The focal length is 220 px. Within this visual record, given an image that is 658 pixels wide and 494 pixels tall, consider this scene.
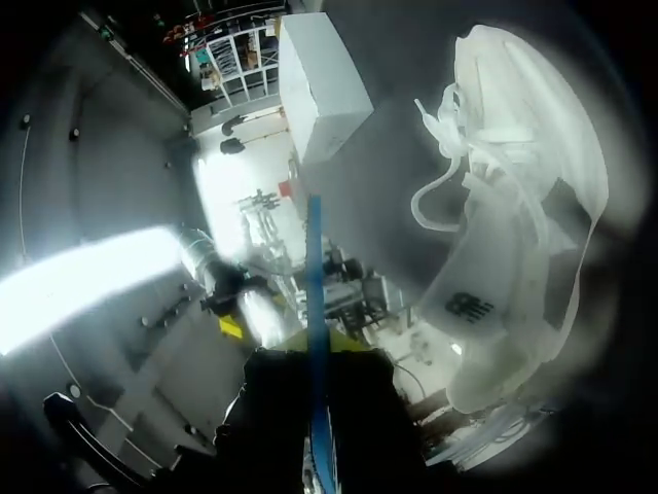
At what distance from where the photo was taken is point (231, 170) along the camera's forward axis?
13.421 feet

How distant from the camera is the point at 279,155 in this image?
4.126 meters

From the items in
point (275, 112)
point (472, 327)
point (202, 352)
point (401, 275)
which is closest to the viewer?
point (472, 327)

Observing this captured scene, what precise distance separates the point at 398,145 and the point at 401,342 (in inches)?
118.67

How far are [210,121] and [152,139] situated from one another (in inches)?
58.61

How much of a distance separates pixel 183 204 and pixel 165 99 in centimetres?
242.7

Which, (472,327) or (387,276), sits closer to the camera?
(472,327)

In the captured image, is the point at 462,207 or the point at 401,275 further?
the point at 401,275

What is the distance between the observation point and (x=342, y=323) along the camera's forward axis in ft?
6.974

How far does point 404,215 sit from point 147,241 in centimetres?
352.6

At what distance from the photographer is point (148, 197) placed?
8.768 ft

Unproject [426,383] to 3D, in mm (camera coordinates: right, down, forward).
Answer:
(1331, 1718, 2182)

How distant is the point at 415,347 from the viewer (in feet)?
7.489

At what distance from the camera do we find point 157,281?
2.585 metres

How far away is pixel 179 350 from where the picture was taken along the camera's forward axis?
2.439 metres

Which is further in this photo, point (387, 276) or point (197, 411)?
point (197, 411)

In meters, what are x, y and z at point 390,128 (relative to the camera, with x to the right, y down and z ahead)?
(0.106, -0.192, 0.293)

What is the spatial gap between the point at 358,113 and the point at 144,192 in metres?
3.759

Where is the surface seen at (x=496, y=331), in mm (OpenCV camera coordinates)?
(85, 40, 76)

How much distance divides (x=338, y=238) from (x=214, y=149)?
441.8 centimetres

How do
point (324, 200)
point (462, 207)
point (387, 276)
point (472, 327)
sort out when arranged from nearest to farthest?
point (472, 327) → point (462, 207) → point (387, 276) → point (324, 200)

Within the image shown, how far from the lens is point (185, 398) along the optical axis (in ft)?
6.667

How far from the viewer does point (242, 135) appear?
13.058 feet
